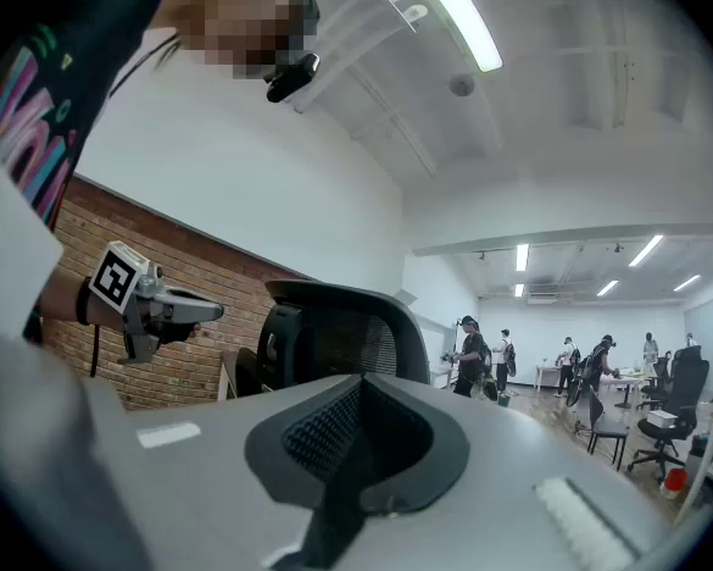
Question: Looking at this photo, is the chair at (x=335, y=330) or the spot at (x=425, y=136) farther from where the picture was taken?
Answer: spot at (x=425, y=136)

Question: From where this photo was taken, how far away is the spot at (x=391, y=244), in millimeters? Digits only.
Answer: 2092

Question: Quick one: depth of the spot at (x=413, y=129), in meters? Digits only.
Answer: 1.539

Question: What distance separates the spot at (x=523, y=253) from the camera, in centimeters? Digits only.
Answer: 233.1

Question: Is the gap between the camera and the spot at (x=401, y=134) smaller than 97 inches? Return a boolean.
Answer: True

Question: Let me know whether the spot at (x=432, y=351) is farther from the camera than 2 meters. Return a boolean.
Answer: True

